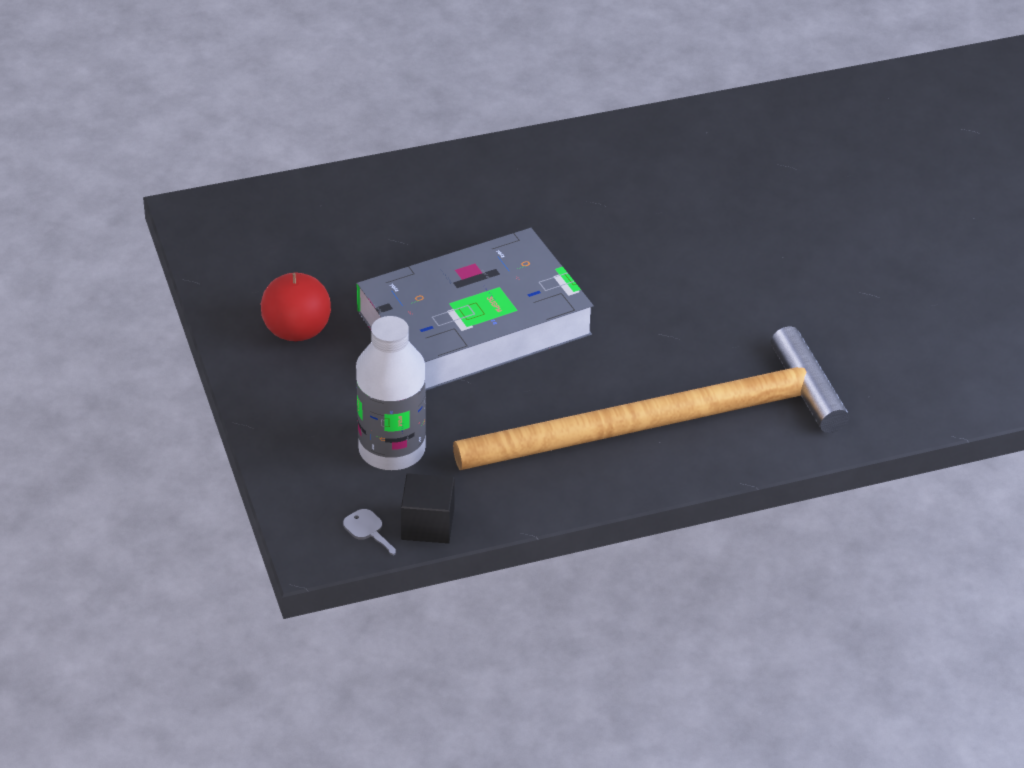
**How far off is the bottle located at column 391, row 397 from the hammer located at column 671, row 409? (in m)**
0.25 m

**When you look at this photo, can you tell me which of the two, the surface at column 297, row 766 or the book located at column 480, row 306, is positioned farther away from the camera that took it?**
the surface at column 297, row 766

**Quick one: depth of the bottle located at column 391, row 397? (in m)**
2.07 m

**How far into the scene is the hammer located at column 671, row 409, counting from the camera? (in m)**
2.16 m

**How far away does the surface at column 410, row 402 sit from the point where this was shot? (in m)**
2.08 m

